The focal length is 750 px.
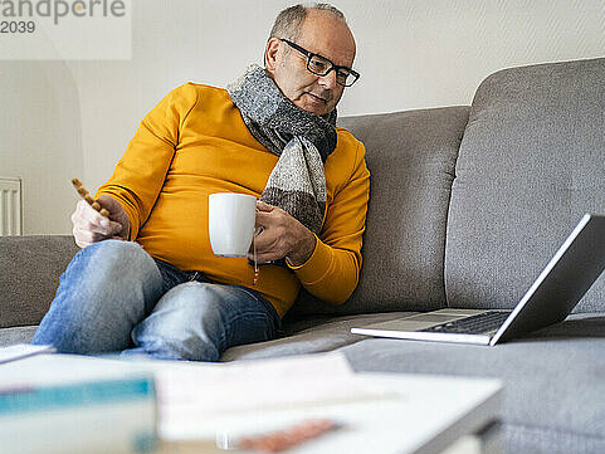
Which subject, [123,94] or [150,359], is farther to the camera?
[123,94]

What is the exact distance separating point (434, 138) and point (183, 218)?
1.97 ft

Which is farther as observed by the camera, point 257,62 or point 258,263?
point 257,62

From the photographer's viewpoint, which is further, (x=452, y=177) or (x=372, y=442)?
(x=452, y=177)

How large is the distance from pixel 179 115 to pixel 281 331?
53 cm

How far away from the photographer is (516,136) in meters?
1.56

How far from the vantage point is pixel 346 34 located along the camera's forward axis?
1.71m

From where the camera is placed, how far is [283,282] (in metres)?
1.57

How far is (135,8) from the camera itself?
2.62m

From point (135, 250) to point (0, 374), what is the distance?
512mm

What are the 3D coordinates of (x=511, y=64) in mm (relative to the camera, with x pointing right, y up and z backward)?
(550, 428, -1961)

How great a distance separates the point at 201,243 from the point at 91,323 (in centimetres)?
45

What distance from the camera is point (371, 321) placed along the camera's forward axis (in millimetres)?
1471

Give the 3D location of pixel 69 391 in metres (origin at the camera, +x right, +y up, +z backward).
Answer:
(-0.14, -0.10, -0.46)

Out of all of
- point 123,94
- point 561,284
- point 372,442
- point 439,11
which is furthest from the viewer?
point 123,94

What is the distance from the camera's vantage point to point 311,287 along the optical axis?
1.54 metres

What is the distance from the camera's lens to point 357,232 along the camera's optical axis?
166 centimetres

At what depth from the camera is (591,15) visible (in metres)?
1.86

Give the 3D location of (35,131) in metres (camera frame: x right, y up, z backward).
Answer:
(-0.95, 0.34, -2.68)

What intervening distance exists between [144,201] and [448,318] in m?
0.66

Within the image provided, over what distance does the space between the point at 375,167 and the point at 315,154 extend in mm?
210

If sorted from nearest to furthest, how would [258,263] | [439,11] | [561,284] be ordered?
[561,284]
[258,263]
[439,11]

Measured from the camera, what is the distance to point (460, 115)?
1.75 m
